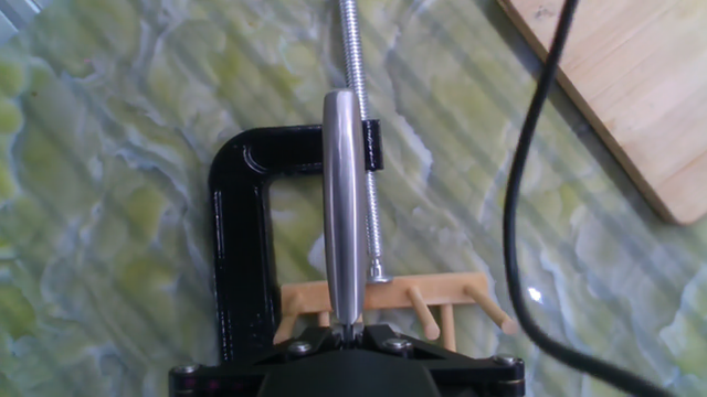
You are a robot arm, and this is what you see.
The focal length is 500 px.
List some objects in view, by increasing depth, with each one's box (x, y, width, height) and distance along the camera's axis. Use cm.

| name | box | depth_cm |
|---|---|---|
| wooden cutting board | [498, 0, 209, 224] | 37.1 |
| wooden peg rack | [274, 272, 244, 79] | 37.7 |

